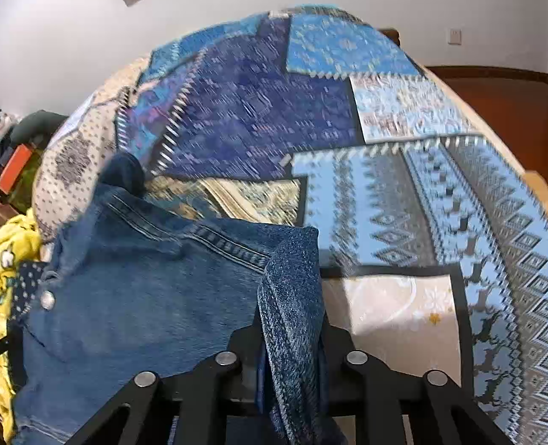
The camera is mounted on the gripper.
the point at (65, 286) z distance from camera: 14.4 centimetres.
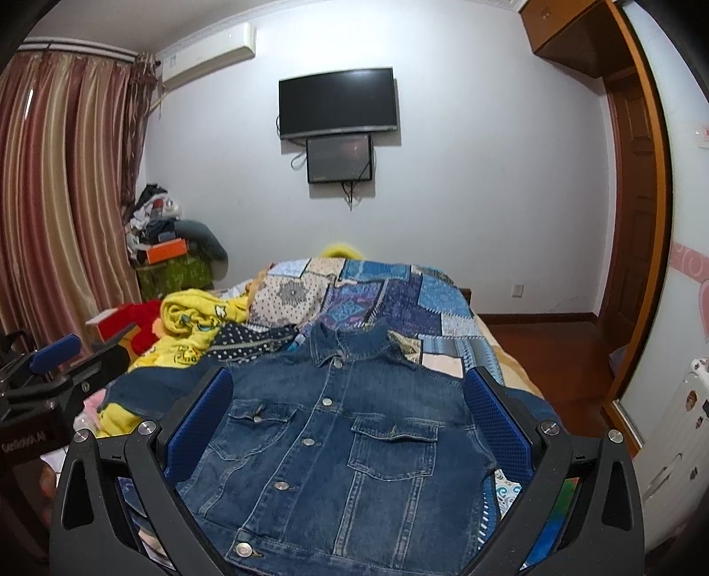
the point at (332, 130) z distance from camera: 141.4 centimetres.
